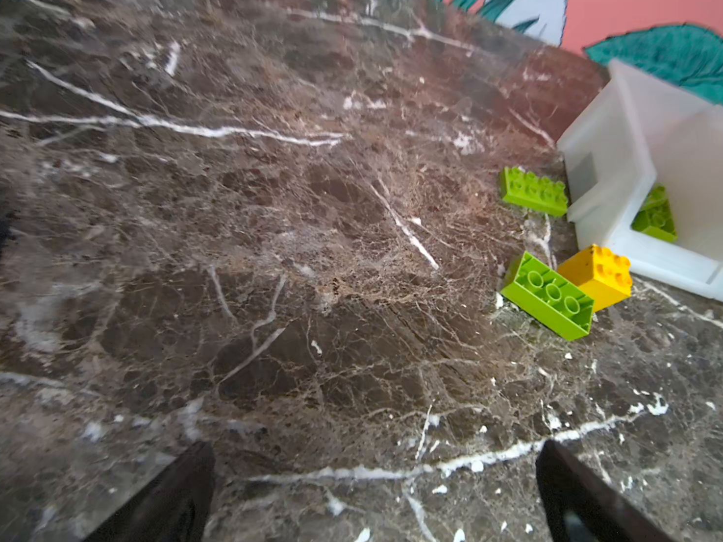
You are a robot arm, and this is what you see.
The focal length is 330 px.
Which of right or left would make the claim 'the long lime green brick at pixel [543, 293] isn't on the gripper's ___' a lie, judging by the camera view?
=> Right
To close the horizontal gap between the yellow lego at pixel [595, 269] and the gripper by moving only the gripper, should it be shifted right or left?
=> Right
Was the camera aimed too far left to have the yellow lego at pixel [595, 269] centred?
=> Yes
